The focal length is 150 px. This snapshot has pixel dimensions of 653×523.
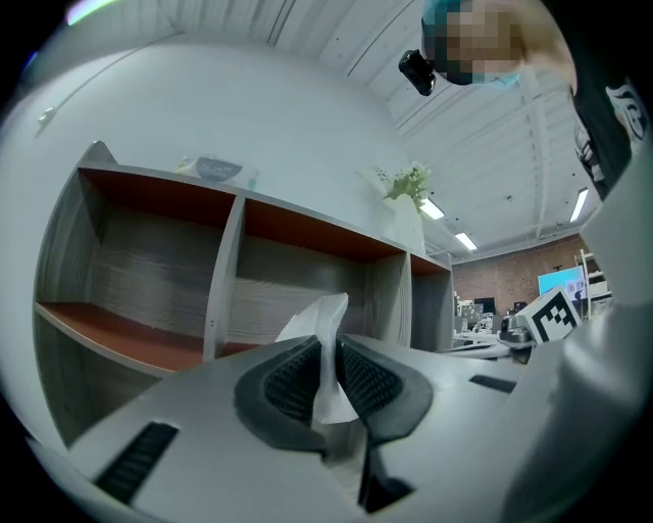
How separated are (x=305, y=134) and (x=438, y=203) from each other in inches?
110.47

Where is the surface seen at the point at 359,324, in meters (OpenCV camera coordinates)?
(0.080, 0.155, 0.362)

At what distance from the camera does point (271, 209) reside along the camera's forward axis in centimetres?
18.7

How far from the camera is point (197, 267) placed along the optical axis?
21.9 centimetres

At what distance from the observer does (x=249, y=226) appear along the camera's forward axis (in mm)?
235

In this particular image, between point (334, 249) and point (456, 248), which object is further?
point (456, 248)

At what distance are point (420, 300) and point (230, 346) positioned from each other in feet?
1.802

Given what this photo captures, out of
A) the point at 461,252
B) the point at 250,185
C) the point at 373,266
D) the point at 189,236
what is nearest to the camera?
the point at 250,185

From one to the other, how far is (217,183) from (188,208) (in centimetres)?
8.7

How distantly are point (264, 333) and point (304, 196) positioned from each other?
1.018 ft

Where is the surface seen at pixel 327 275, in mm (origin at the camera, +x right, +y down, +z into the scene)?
(0, 30, 343)

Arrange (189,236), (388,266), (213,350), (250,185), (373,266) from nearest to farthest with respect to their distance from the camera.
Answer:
(213,350), (250,185), (189,236), (388,266), (373,266)

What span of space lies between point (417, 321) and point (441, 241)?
407.9 centimetres

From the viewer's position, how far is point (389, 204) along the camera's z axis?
519 millimetres

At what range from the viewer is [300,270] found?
0.315 metres

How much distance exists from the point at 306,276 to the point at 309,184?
0.233 meters

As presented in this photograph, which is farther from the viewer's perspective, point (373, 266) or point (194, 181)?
point (373, 266)

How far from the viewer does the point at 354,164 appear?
472 millimetres

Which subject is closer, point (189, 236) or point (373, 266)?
point (189, 236)

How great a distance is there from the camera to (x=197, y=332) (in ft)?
0.653

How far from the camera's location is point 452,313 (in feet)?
1.233

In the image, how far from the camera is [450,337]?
0.359m

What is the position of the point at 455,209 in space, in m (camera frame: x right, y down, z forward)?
(2.405, -0.978, 2.315)
